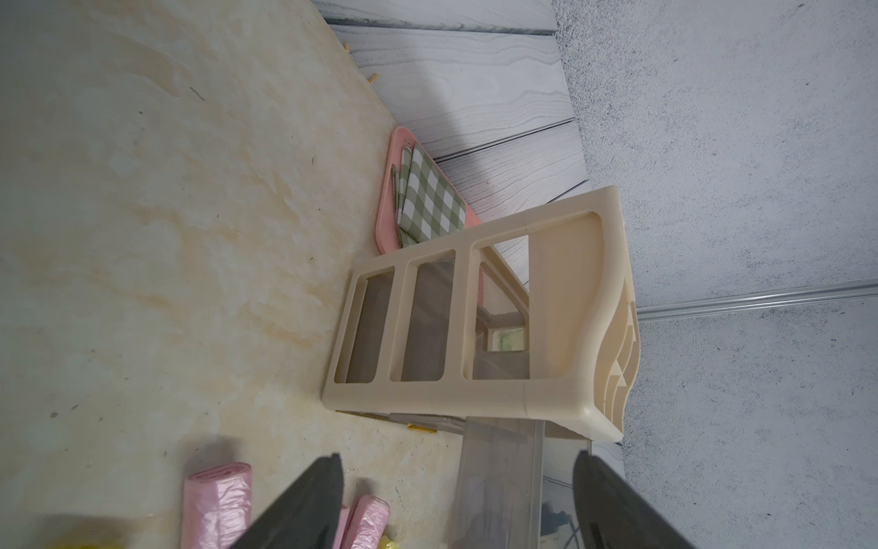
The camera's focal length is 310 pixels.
To reach the drawer organizer at (561,293), the hand has to go right.
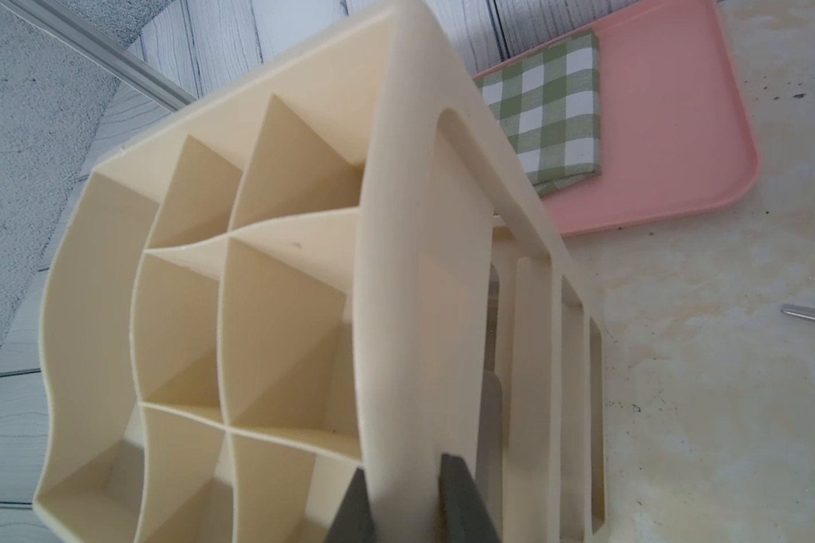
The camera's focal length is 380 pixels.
To reach the folded green checked cloth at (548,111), the hand has to go right.
